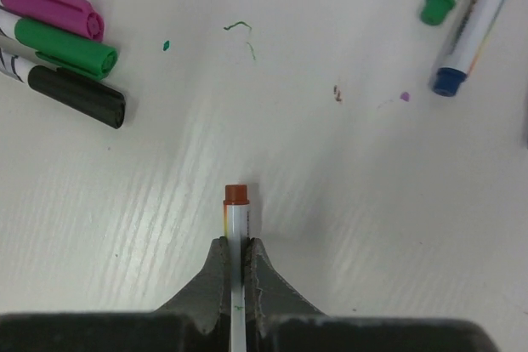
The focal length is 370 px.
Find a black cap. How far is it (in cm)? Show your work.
Pixel: (74, 89)
Edge pixels: (32, 69), (124, 114)
Span in the image = √((124 - 32)² + (114 - 69)²) = 102 px
Actual span ≈ 4.1 cm
Distance = focal length × actual span / span in the image = 370 × 4.1 / 102 = 14.9 cm
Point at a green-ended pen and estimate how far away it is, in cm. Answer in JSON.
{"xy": [79, 54], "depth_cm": 14.7}
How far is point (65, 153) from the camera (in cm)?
16.2
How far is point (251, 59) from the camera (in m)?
0.149
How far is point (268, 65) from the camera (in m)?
0.149
